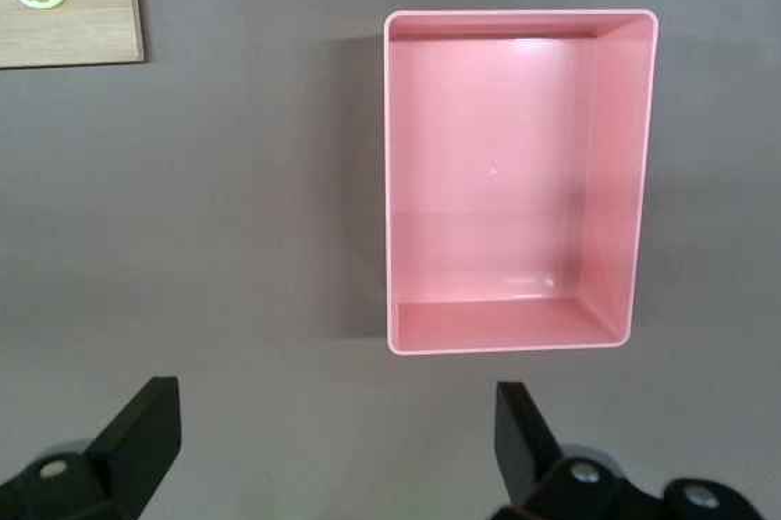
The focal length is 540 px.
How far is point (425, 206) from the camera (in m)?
0.598
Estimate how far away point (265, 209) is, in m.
0.591
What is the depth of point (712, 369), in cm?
65.5
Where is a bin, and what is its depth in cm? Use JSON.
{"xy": [521, 184], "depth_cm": 59.7}
